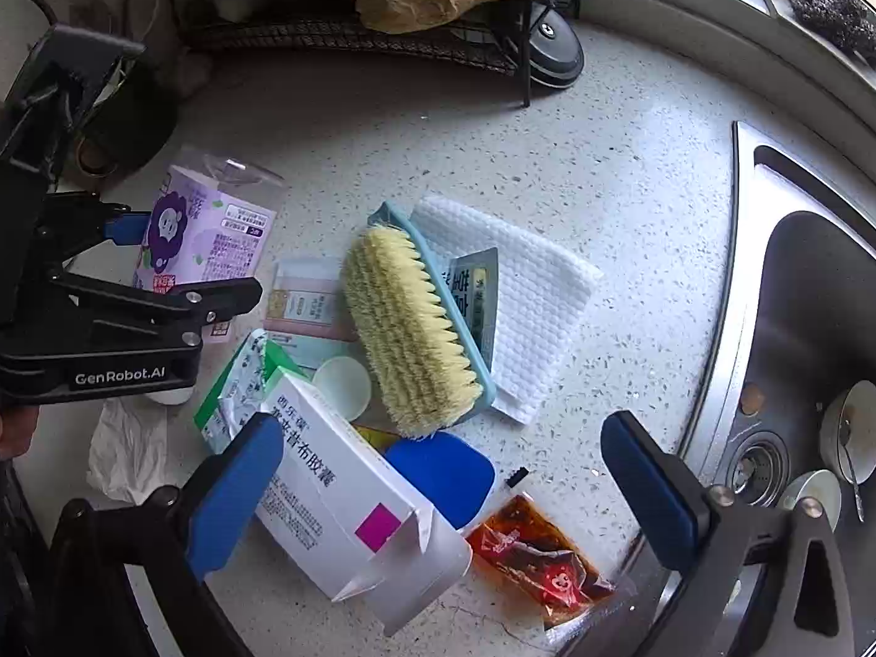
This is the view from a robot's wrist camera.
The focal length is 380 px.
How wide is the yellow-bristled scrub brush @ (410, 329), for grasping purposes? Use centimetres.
4.2 cm
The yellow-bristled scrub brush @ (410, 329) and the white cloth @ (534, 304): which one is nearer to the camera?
The yellow-bristled scrub brush
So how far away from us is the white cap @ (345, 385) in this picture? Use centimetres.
16.8 cm
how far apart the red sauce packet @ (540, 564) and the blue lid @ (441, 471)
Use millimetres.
61 mm
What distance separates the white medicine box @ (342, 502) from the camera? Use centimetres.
11.7 cm
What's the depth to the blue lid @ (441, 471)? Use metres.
0.137 m
